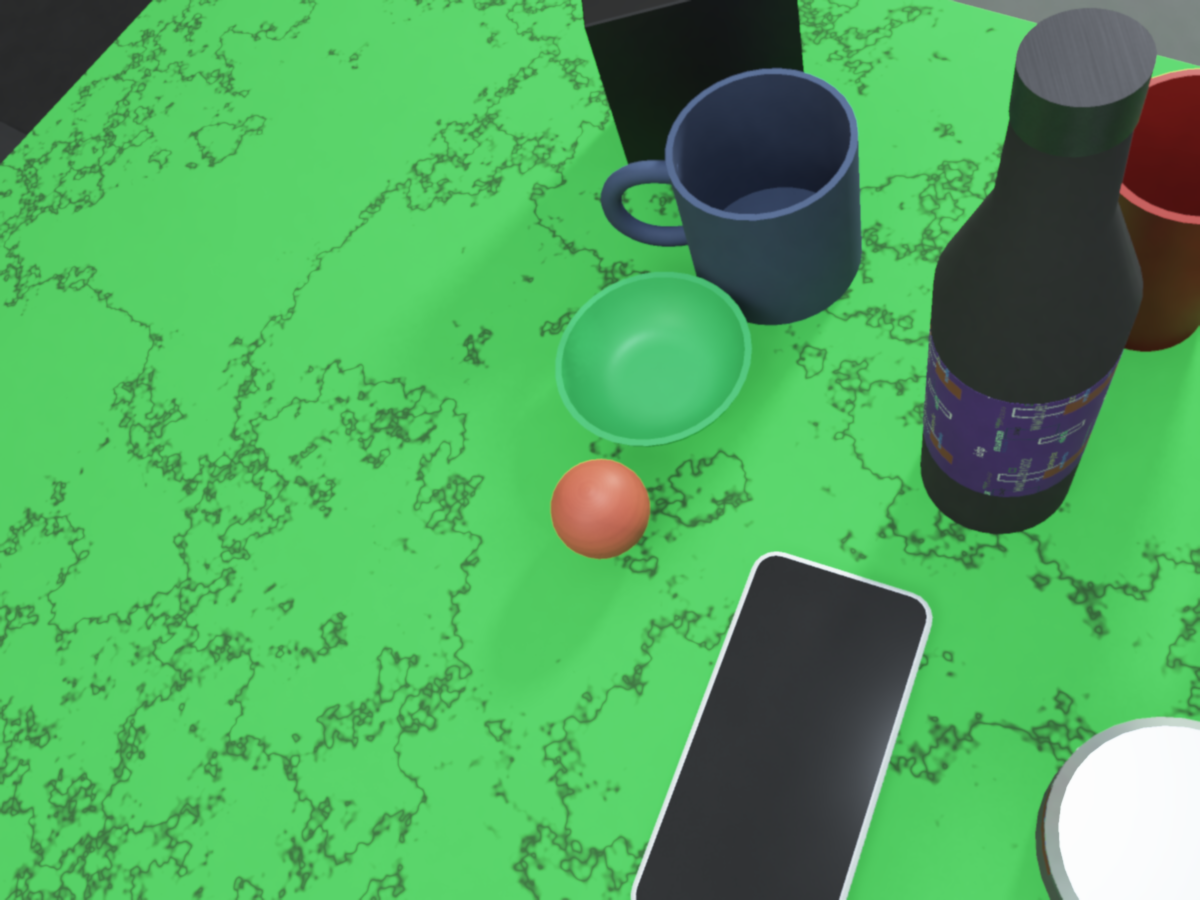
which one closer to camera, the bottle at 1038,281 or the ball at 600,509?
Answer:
bottle
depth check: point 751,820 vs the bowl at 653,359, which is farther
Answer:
bowl at 653,359
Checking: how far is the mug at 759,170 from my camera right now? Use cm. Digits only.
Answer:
51.9
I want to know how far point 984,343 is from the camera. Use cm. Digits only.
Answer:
31.8
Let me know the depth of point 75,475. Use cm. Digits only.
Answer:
56.3
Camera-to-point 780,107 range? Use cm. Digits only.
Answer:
48.0
